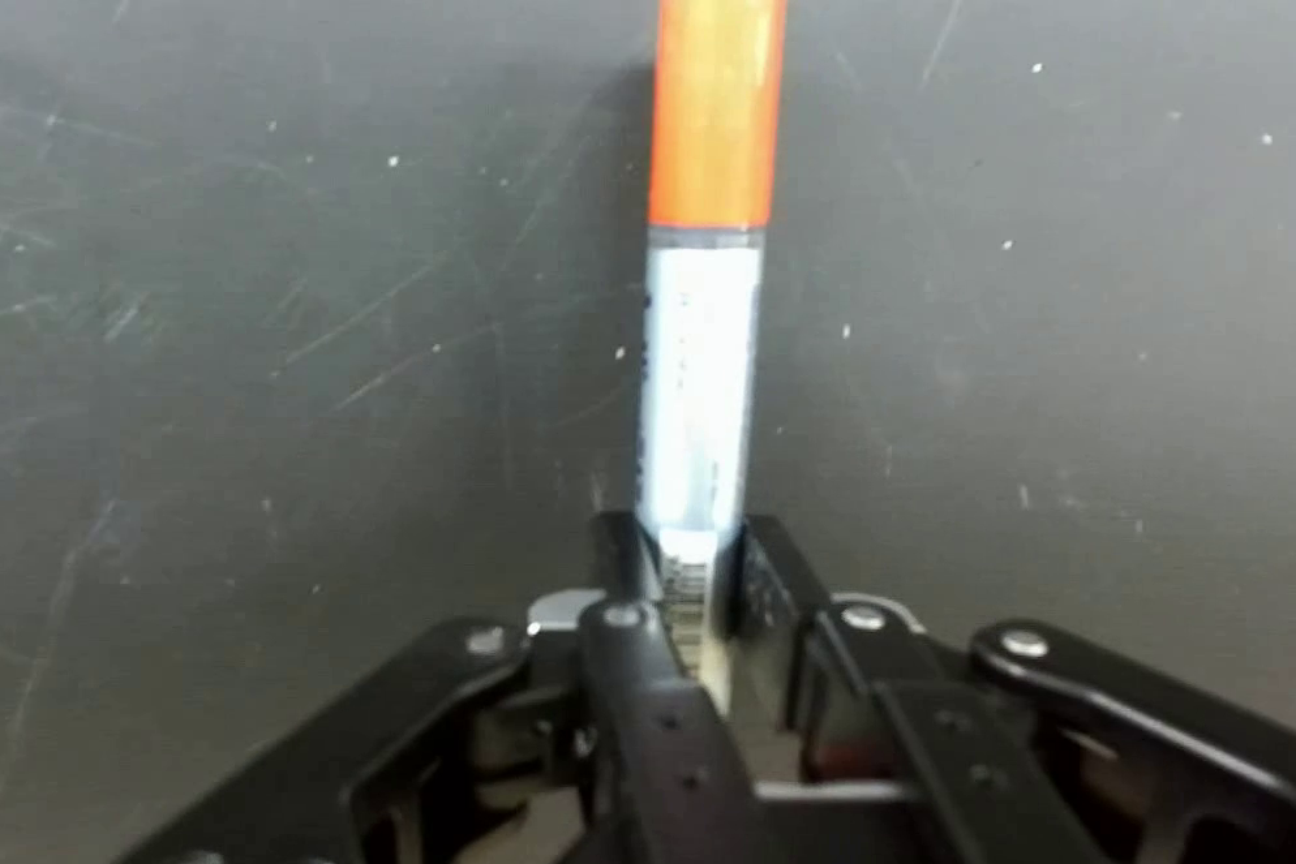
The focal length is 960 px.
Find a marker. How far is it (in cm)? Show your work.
Pixel: (687, 336)
Opposite edges: (646, 347), (752, 355)
Span in the image = sqrt((752 - 646)^2 + (355 - 347)^2) = 106 px
Real span ≈ 1.7 cm
Depth = focal length * real span / span in the image = 960 * 1.7 / 106 = 15.4 cm
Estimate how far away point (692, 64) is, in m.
0.14
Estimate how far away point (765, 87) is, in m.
0.14
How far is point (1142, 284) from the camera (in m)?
0.19
